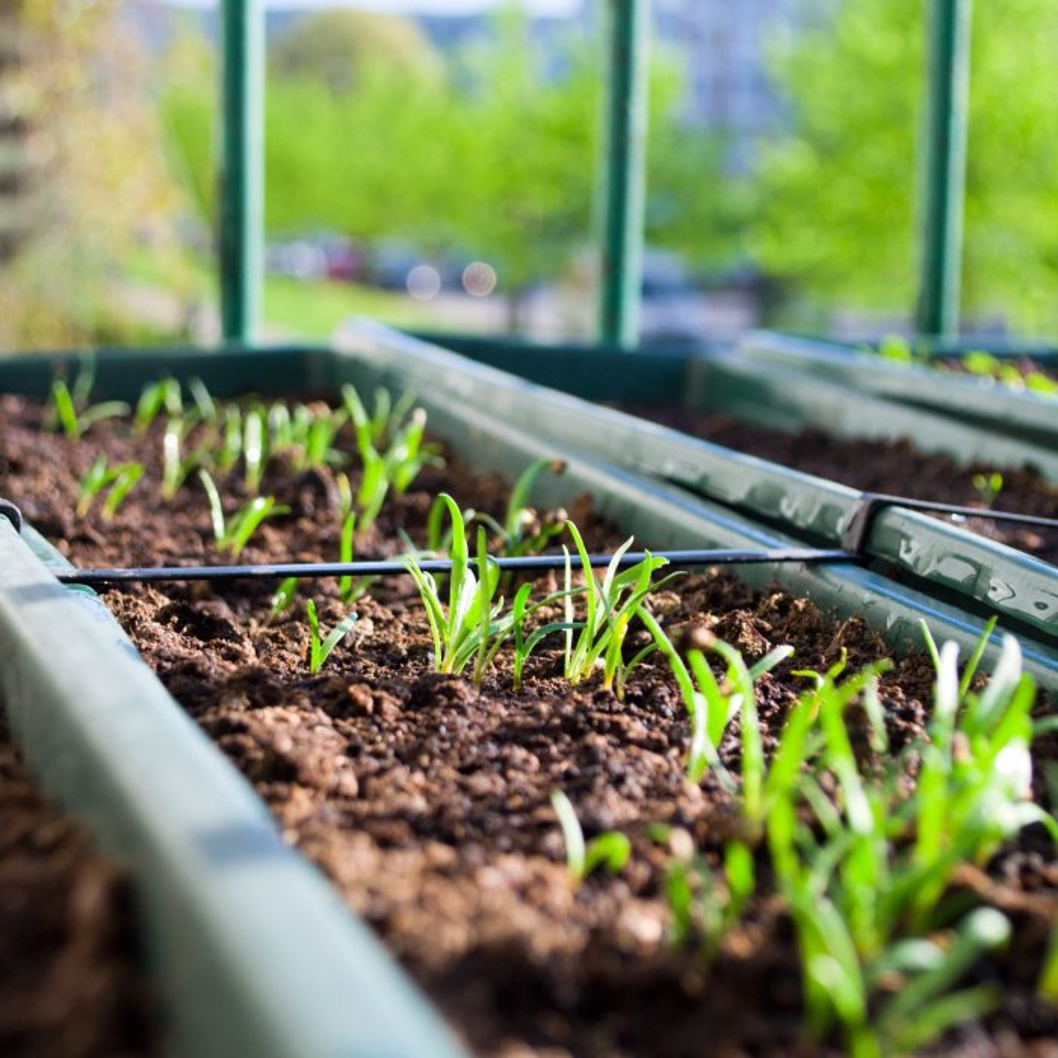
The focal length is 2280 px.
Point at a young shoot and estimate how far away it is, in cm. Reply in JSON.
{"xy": [463, 603], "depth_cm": 49.1}
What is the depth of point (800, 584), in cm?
54.0
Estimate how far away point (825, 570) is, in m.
0.538
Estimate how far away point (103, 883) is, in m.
0.348
